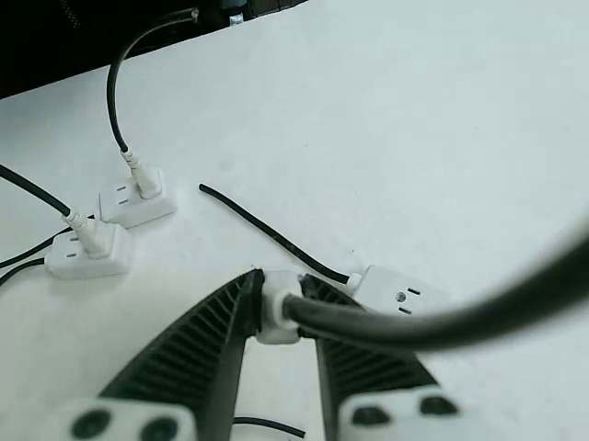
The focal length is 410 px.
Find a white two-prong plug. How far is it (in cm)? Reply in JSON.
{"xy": [97, 248], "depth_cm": 25.5}
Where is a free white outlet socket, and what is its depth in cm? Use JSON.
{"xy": [123, 207], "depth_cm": 27.7}
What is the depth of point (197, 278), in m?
0.27
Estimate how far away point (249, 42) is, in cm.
36.2
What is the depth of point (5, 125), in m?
0.36
